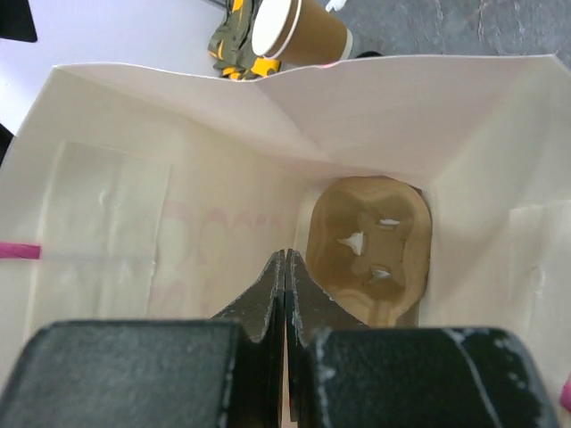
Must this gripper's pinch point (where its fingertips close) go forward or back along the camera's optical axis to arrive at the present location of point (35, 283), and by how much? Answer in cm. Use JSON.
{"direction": "back", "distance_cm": 3.5}

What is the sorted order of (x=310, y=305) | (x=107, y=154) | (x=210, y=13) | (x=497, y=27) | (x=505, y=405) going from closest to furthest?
(x=505, y=405) → (x=310, y=305) → (x=107, y=154) → (x=497, y=27) → (x=210, y=13)

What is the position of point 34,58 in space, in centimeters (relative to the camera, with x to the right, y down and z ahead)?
(-46.1, -28.2, 62.2)

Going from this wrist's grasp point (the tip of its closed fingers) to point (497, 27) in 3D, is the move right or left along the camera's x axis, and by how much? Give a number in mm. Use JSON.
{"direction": "right", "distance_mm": 169}

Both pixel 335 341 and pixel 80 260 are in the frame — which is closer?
pixel 335 341

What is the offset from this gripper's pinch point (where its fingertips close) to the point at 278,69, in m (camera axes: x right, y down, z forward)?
(-0.019, -0.273, 0.457)

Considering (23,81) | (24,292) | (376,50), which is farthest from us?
(23,81)

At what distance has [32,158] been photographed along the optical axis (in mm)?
115

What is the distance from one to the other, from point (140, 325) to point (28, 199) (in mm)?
112

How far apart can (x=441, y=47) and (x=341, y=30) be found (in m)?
0.149

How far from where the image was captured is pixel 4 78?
59.4 centimetres

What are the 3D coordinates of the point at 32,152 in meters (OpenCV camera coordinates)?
(-0.086, -0.021, 0.115)

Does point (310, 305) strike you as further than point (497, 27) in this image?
No

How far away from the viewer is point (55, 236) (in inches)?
4.76

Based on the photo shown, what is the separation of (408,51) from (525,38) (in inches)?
4.79

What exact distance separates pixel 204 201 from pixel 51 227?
0.068m

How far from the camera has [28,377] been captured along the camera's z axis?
0.100 ft

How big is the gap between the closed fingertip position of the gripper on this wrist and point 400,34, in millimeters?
332

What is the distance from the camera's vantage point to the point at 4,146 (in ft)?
0.452

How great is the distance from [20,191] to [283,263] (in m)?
0.091

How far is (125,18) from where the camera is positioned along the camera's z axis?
717mm

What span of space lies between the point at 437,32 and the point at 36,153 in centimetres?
34.8

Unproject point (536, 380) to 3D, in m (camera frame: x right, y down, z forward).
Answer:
(0.022, 0.015, 0.031)

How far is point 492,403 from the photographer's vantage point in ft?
0.096

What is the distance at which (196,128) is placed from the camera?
0.534 ft

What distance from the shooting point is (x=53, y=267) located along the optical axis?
0.119 metres

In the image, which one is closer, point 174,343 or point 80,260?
point 174,343
